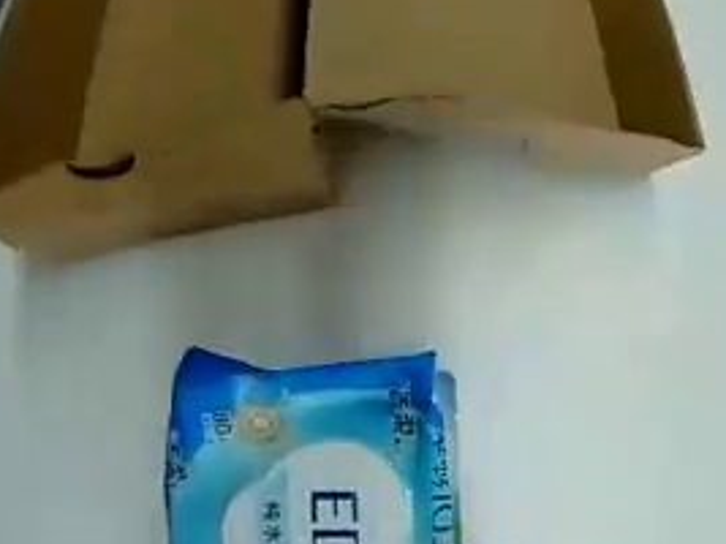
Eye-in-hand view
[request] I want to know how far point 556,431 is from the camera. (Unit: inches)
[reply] The estimated depth of point 556,431 from the camera is 8.9 inches.
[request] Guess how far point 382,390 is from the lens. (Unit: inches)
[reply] Point 382,390 has a depth from the camera of 8.0 inches.
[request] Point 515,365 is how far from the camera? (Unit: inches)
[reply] Point 515,365 is at a depth of 9.2 inches.
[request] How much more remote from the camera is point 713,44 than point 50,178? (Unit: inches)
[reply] With point 50,178 set to zero depth, point 713,44 sits at 3.1 inches.
